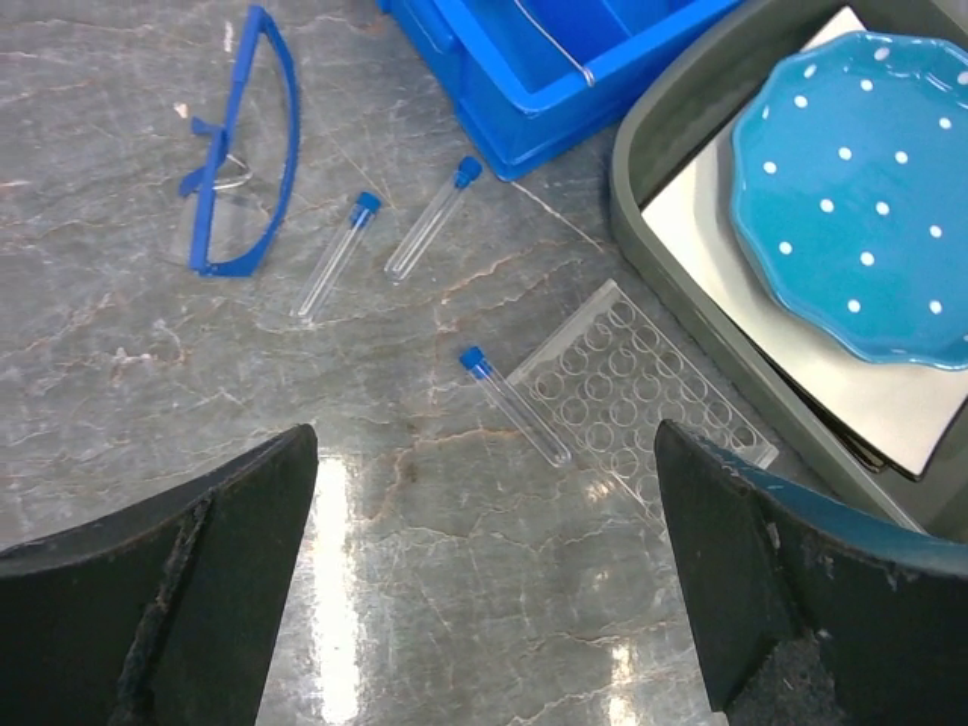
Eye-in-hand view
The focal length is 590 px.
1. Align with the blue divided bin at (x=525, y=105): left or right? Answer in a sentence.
The blue divided bin at (x=525, y=105) is positioned to the gripper's right.
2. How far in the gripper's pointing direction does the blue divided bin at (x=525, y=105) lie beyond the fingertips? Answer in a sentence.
Along where the gripper points, the separation between its tips and the blue divided bin at (x=525, y=105) is 19.3 centimeters.
